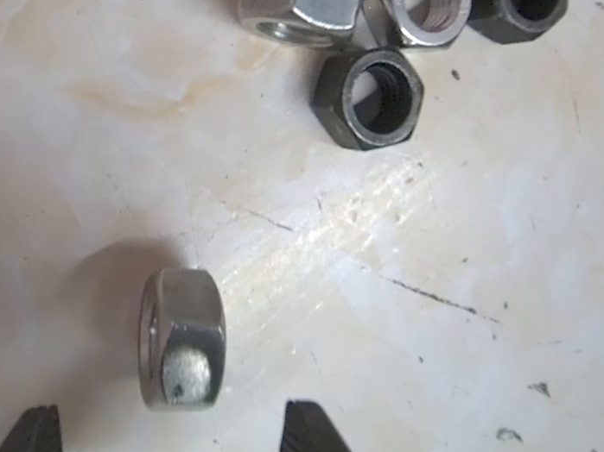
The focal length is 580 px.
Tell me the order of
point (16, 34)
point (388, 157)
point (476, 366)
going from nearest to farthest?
point (16, 34)
point (388, 157)
point (476, 366)

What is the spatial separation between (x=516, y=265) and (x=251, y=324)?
0.241 ft

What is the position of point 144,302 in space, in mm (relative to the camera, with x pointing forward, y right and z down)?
(124, -34, 15)

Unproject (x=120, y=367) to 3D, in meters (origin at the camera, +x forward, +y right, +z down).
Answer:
(0.128, -0.040, 0.029)

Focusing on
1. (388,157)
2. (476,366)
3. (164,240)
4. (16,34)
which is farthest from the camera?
(476,366)

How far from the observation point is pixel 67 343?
0.12 metres

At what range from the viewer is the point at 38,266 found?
0.12 meters

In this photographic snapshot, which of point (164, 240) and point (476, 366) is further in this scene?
point (476, 366)

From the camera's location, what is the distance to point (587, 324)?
0.606 ft

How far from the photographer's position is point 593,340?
0.19 metres

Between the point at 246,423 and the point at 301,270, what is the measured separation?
35 mm

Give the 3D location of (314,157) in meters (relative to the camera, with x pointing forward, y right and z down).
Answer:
(0.141, 0.002, -0.016)

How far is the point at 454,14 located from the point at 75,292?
10.4 cm

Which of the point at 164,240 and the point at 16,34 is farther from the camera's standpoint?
the point at 164,240

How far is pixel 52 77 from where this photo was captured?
11.1cm

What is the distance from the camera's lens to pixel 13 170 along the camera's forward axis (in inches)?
4.36

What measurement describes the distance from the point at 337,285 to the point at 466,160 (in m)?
0.04

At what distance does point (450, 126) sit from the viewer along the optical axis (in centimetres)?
15.6

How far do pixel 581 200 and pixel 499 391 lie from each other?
0.05 metres

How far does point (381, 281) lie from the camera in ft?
0.51

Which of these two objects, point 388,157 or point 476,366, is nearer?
point 388,157

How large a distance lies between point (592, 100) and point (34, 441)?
159 mm

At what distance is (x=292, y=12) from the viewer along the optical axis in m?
0.11
